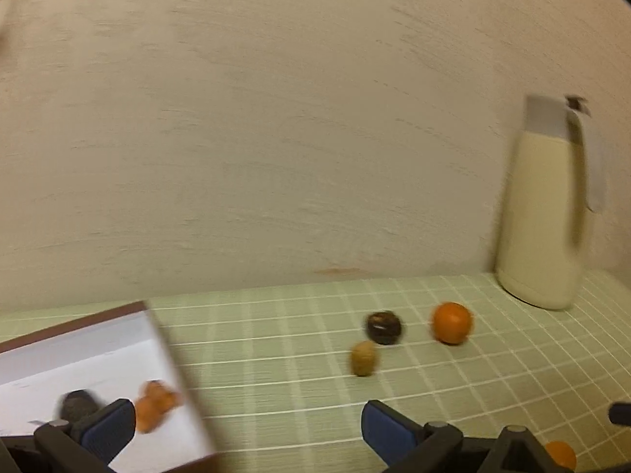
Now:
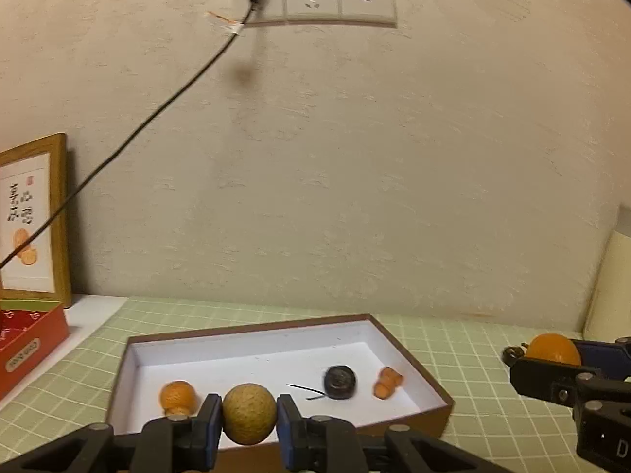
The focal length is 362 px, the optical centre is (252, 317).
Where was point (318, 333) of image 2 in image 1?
[82, 339]
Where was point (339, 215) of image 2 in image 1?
[115, 176]
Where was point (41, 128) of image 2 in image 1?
out of view
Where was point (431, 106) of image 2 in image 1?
[222, 10]
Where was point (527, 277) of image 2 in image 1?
[401, 210]
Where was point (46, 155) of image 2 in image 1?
out of view
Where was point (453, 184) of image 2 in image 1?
[265, 101]
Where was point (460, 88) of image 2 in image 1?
out of view
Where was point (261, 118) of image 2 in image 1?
[16, 85]
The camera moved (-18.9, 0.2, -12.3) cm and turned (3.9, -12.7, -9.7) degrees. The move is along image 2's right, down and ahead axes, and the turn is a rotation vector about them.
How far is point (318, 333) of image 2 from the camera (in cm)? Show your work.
Match in image 1: (82, 339)
Lens distortion: too large to triangulate
Depth ≈ 49.0 cm
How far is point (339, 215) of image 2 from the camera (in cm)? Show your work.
Match in image 1: (115, 176)
Lens distortion: too large to triangulate
Depth ≈ 56.0 cm
